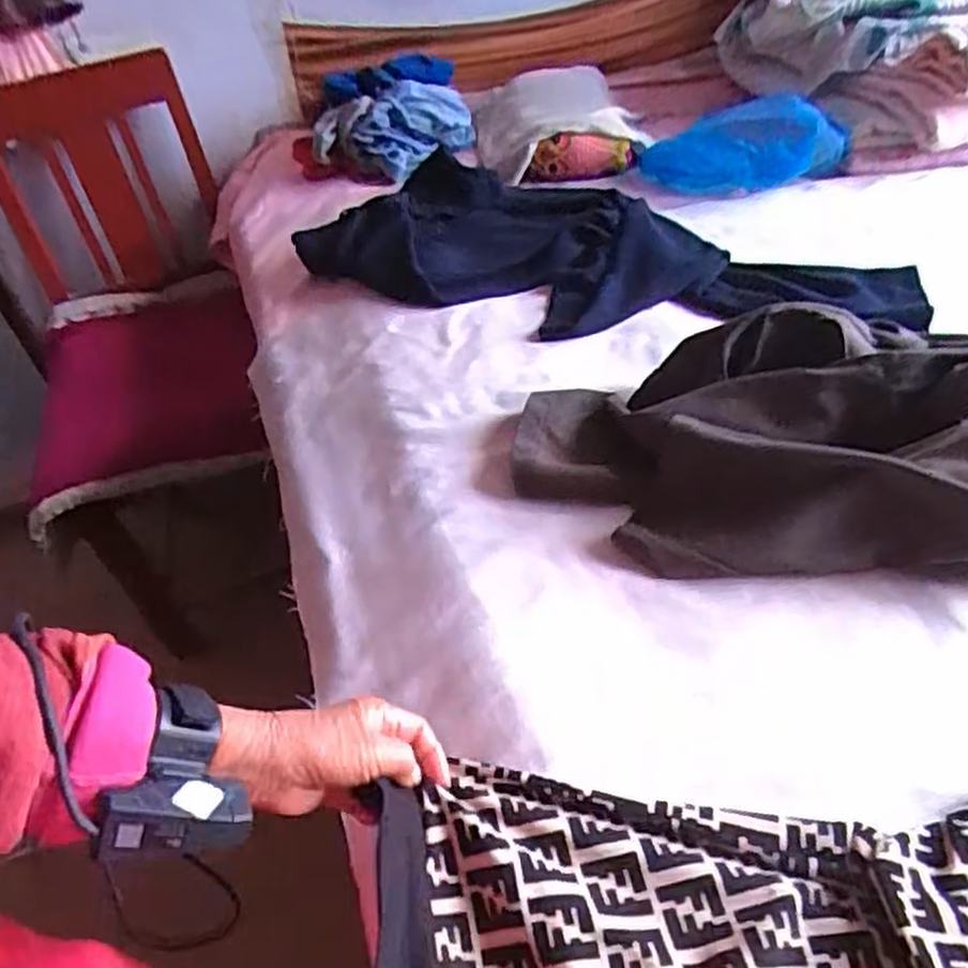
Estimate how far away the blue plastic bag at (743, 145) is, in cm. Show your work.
Edges: (640, 174), (840, 126)
Real size ~ 29.9 cm
Size in the image = sqrt((840 - 640)**2 + (174 - 126)**2) = 206 px
Focal length ~ 770 px
Depth = focal length * real size / size in the image = 770 * 29.9 / 206 = 111.8 cm
